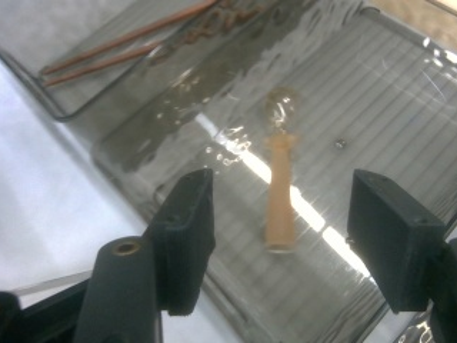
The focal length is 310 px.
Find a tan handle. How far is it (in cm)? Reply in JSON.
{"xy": [280, 236], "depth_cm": 20.2}
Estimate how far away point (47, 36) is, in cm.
27.7
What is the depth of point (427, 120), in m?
0.233
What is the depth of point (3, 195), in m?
0.246
